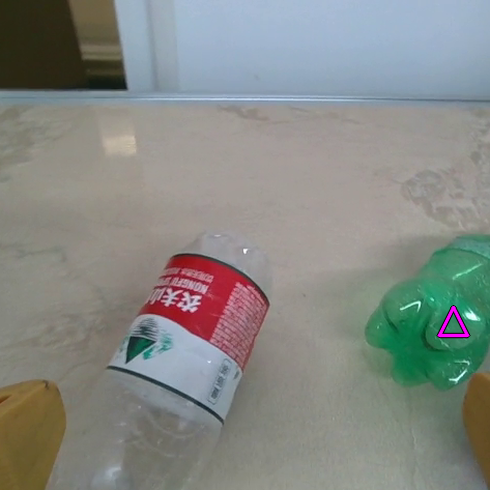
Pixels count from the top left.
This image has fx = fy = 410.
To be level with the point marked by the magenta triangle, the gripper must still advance 3.9 inches.
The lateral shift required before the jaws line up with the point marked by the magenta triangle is 3.9 inches right.
